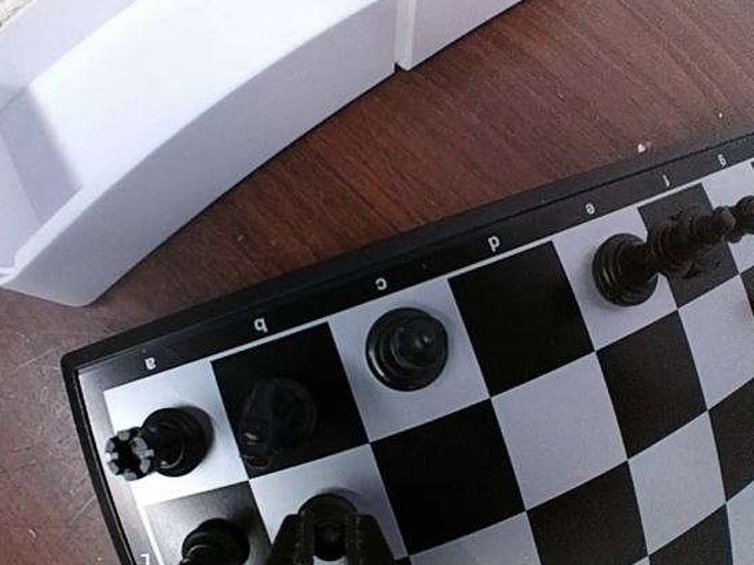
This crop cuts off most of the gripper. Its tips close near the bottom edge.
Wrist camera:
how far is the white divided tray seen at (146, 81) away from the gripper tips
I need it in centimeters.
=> 15.6cm
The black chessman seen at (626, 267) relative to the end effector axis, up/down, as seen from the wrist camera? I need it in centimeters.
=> up 5.1cm
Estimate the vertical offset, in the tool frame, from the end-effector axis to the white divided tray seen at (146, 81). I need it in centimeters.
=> up 9.5cm
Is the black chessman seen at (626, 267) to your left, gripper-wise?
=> no
